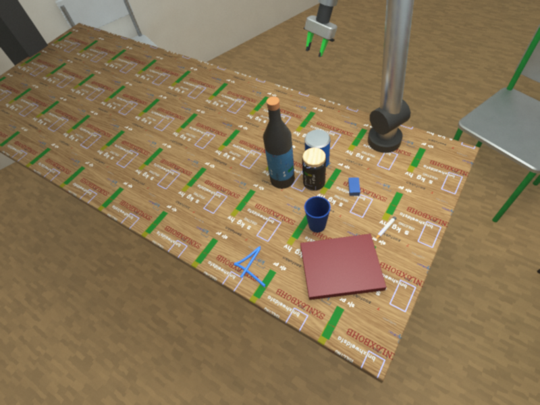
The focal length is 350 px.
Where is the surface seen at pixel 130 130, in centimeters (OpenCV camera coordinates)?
(-50.6, -26.1, 128.6)

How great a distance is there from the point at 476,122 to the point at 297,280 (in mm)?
1427

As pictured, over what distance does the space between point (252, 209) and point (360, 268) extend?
349mm

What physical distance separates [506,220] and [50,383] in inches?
98.86

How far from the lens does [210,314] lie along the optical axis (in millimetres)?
1830

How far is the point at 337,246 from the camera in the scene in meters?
0.916

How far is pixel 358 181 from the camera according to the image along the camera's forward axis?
3.376 feet

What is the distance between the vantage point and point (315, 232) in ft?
3.183

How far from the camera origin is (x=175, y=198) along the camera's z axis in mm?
1087

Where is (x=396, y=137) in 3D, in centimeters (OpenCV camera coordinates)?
(38.9, -20.0, 108.7)

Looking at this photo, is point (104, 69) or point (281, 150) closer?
point (281, 150)

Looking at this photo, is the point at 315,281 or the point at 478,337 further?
the point at 478,337

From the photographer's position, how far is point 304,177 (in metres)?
1.013

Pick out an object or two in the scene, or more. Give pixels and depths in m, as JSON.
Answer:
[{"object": "box", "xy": [341, 266], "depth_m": 0.883}, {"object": "bottle", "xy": [278, 148], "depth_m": 0.919}, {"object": "jar", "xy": [314, 169], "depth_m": 0.962}]

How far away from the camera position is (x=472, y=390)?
4.998 feet

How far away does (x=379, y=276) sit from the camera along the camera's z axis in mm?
859

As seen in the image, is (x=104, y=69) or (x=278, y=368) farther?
(x=278, y=368)

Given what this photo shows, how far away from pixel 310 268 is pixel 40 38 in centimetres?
167.9
